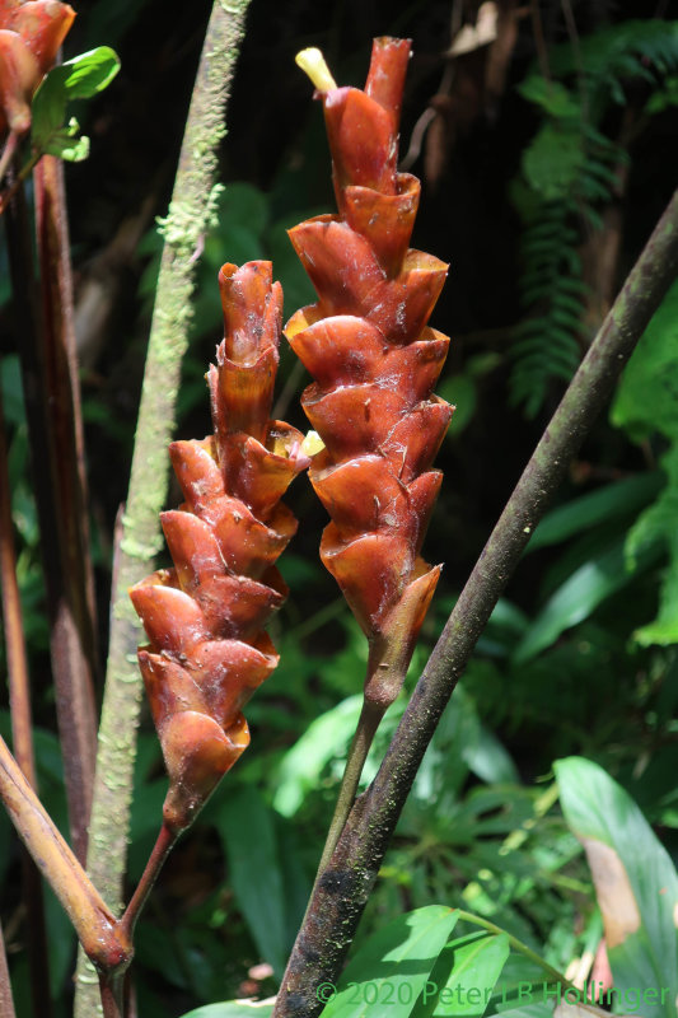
how far is the shorter red inflorescence located at column 221, row 552 from the small green leaflet located at column 59, row 99 in real life
Answer in centimetres. Digits only.
18.7
Which is nearest the camera out of the shorter red inflorescence located at column 221, row 552 and the small green leaflet located at column 59, row 99?
shorter red inflorescence
how far the curved stem located at column 351, row 776 from the spot at pixel column 341, row 341
Answer in centimetres. Digits only.
13.4
If I'm looking through this camera, how far away is the spot at pixel column 71, row 723 (centimetres)? Digits only.
55.8
How long would a straight line from the spot at pixel column 71, row 723 to the spot at pixel column 611, row 836 be (centimetres)? Digits only.
27.0
Which one's nearer, the curved stem located at column 351, row 776 or the spot at pixel column 611, row 836?
curved stem located at column 351, row 776
Tell me how far into the scene the spot at pixel column 257, row 663 sits, measured from the camera. Answer in centimetres. Digits only.
43.4
How much distance separates the camera from the spot at pixel column 341, row 341 (centimetres)? Digits only.
41.9
